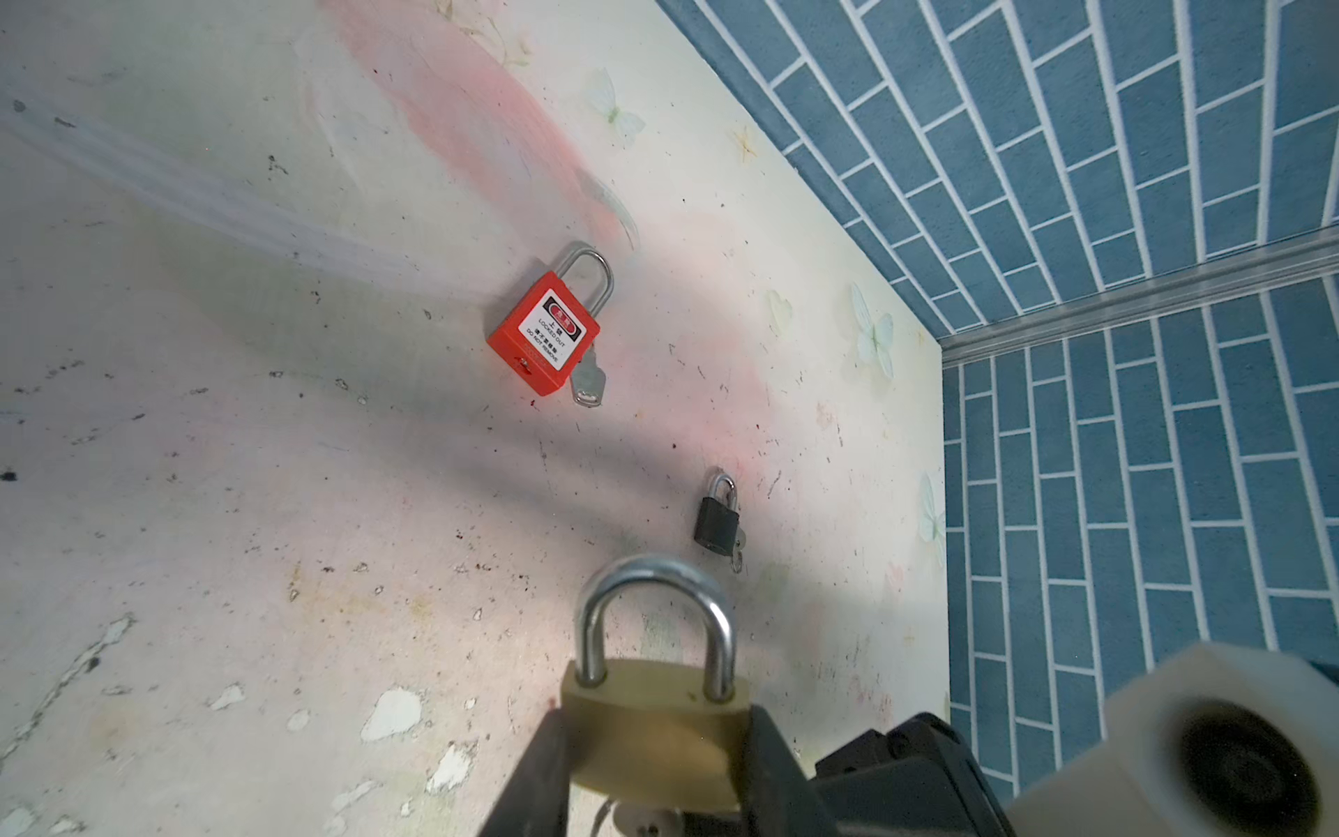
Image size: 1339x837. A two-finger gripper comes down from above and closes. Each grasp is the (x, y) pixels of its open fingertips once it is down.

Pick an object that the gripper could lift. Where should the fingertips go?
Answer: [[674, 494], [748, 540]]

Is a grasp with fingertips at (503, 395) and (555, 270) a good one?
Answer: Yes

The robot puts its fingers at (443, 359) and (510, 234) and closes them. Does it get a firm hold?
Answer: No

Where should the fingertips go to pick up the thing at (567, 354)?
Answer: [[496, 289], [581, 379]]

